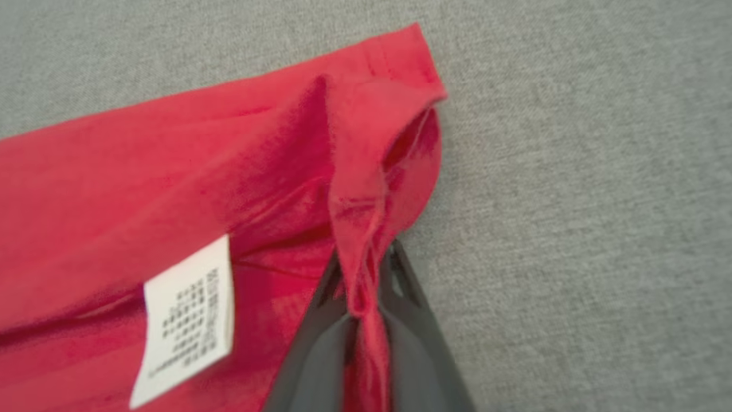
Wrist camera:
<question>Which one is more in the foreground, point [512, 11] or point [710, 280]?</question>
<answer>Point [710, 280].</answer>
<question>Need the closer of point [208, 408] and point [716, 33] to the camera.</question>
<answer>Point [208, 408].</answer>
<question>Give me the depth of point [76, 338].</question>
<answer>0.107 m.</answer>
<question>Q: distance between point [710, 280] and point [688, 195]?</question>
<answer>0.022 m.</answer>
